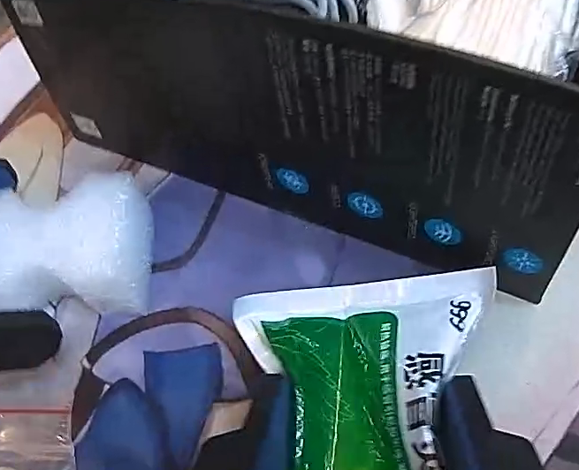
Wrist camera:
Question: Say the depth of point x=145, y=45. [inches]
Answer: About 5 inches.

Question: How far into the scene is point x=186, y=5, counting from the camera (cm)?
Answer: I'd say 11 centimetres.

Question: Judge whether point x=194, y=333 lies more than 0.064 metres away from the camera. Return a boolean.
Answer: true

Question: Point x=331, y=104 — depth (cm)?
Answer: Maybe 11 centimetres.

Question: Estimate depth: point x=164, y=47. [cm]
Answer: Somewhere near 12 centimetres.

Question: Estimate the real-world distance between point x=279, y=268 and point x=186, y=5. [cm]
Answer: About 8 centimetres.

